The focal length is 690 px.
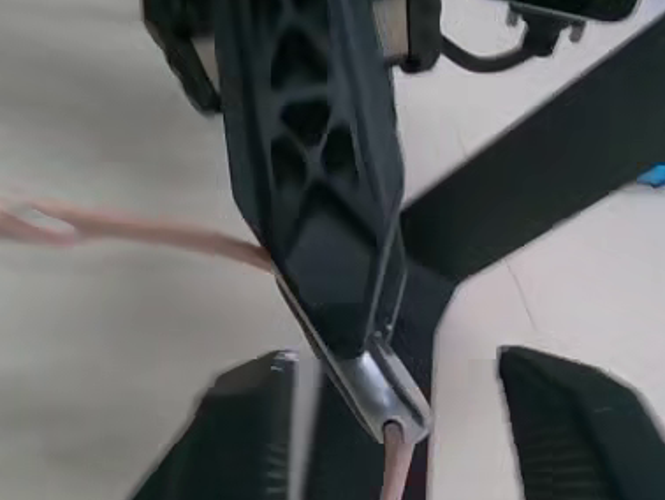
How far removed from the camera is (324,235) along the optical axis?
0.372 ft

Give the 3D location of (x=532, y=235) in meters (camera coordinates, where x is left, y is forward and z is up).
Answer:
(-0.085, 0.297, 0.006)

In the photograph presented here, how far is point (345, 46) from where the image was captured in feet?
0.391

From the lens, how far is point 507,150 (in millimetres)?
263

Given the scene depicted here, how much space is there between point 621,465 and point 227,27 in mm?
95

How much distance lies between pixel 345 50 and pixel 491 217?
7.35 inches

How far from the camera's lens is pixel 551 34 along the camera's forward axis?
19.3 centimetres

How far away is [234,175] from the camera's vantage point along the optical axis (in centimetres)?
11.8

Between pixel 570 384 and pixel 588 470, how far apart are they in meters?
0.014

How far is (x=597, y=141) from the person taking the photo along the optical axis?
0.248 metres

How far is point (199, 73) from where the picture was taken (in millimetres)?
155

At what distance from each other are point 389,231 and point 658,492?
6.2cm

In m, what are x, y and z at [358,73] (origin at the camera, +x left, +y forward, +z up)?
(-0.004, 0.119, 0.030)

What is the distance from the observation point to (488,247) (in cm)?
30.8

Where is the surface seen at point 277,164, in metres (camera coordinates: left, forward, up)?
(0.009, 0.116, 0.014)

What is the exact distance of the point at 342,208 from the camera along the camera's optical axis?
11.3 centimetres
